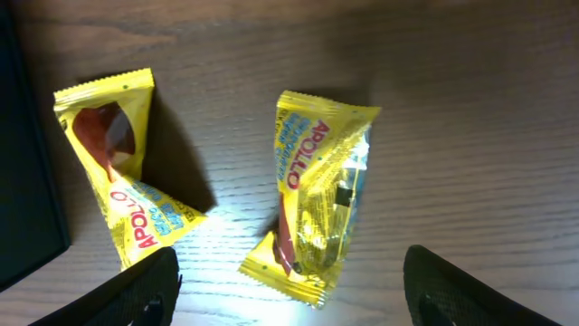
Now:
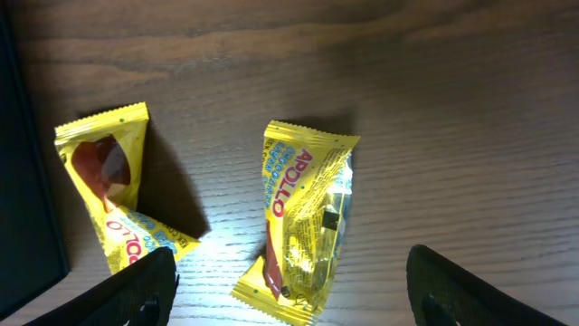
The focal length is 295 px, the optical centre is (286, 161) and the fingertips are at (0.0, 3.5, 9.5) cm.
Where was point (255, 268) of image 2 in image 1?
[264, 244]
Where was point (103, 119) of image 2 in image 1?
[106, 85]
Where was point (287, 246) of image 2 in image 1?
[300, 221]
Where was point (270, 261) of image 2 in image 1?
[283, 235]
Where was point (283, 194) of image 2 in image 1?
[299, 165]
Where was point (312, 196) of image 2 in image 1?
[328, 169]
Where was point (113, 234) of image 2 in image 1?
[117, 206]
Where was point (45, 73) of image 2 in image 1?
[42, 34]
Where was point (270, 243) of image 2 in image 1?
[283, 216]
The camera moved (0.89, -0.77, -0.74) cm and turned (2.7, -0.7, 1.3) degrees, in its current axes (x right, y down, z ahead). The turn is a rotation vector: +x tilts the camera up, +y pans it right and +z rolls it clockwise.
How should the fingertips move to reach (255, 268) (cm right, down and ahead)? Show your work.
Match in image 1: (264, 244)
Lens distortion: small
With the camera's turn undone = (264, 244) rotated by (-2.7, 0.7, -1.3) degrees = (269, 260)
Shift in x = 269 - 255 = 14 px
Pixels from centre = 269 - 286 = -17 px
Depth = (focal length * move right - pixels from centre * move ahead) / shift = (295 * 0.89 - (-17) * (-0.74)) / 14 = (262.55 - 12.58) / 14 = 249.97 / 14 = 17.9 cm
Right of the camera = (x - centre x) * depth / focal length = (255 - 286) * 17.9 / 295 = -1.9 cm
Down from the camera = (y - centre y) * depth / focal length = (268 - 161) * 17.9 / 295 = 6.5 cm
From the fingertips = (right, down, depth) - fingertips = (-1.9, 6.5, 17.9) - (0.0, 3.5, 9.5) = (-1.9, 3.0, 8.4) cm
Between the fingers? no
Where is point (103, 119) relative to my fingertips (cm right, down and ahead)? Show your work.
Match in image 1: (106, 85)
Lens distortion: small
With the camera's turn undone = (106, 85) rotated by (-2.7, 0.7, -1.3) degrees = (111, 104)
Shift in y = 104 - 119 = -15 px
Pixels from centre = 104 - 161 = -57 px
Depth = (focal length * move down - pixels from centre * move ahead) / shift = (295 * (-0.77) - (-57) * (-0.74)) / (-15) = (-227.15 - 42.18) / (-15) = -269.33 / (-15) = 18.0 cm
Right of the camera: about -11.4 cm
Down from the camera: about -2.6 cm
From the fingertips = (right, down, depth) - fingertips = (-11.4, -2.6, 18.0) - (0.0, 3.5, 9.5) = (-11.4, -6.1, 8.5) cm
Between the fingers? no
